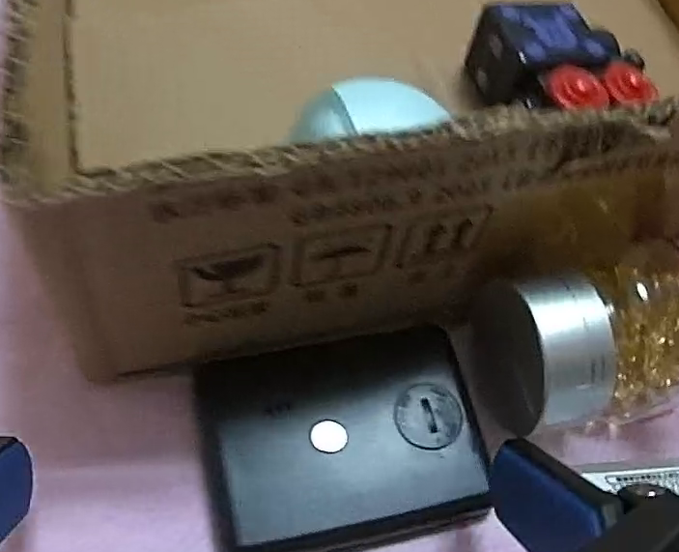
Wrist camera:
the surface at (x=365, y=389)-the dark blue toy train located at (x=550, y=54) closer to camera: The surface at (x=365, y=389).
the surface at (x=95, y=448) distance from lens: 16.3cm.
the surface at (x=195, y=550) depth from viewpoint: 15.4cm.
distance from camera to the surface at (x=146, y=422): 16.9cm.
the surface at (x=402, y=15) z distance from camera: 24.8cm.
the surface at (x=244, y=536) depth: 15.2cm.
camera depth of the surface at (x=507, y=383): 17.0cm.
